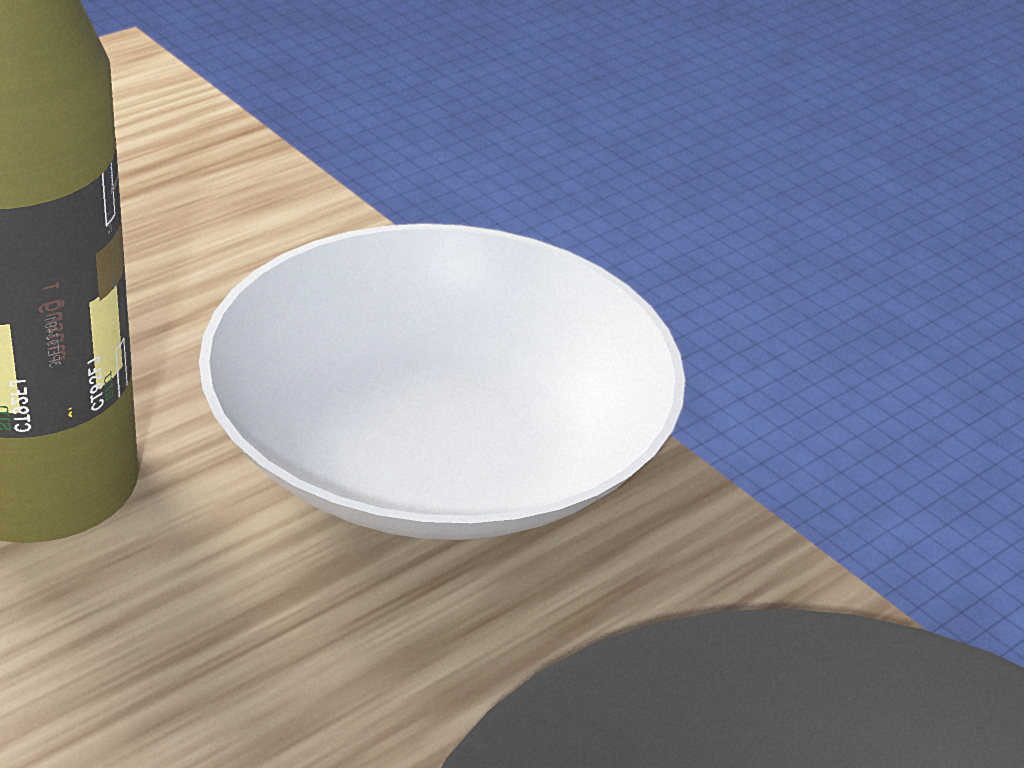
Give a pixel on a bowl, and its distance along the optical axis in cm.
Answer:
[441, 379], 58.7 cm

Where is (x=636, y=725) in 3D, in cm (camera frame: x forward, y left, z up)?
(46.5, -3.2, -8.9)

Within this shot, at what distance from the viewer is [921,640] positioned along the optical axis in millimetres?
485

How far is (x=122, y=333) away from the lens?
0.502 meters

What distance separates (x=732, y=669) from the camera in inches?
18.85

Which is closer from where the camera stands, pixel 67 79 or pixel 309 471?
pixel 67 79

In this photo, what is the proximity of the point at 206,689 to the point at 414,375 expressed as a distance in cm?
14.6

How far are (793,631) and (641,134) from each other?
6.152ft

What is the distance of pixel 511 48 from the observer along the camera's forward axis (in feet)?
8.120

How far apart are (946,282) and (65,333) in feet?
5.727

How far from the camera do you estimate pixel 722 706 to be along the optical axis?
0.473 metres

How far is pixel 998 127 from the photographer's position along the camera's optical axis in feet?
7.895

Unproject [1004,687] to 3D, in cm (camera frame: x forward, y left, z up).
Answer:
(47.6, -13.2, -8.1)

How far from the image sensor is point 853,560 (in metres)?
1.714

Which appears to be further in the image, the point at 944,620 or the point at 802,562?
the point at 944,620

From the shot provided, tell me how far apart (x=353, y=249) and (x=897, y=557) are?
1.226 m

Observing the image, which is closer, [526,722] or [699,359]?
[526,722]

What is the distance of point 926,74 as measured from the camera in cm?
251.0
